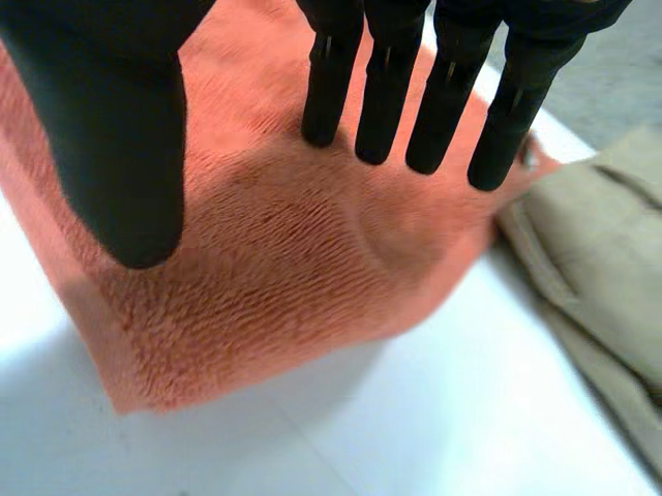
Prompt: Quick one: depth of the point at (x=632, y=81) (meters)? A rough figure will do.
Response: 0.46 meters

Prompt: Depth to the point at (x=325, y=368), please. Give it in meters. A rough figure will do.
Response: 0.14 meters

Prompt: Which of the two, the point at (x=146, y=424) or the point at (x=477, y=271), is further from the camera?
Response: The point at (x=477, y=271)

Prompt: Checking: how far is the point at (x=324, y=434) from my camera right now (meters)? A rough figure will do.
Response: 0.13 meters

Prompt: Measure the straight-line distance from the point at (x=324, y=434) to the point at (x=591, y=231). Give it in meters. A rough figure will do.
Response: 0.14 meters

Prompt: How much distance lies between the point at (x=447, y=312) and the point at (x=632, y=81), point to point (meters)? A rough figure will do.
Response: 0.46 meters

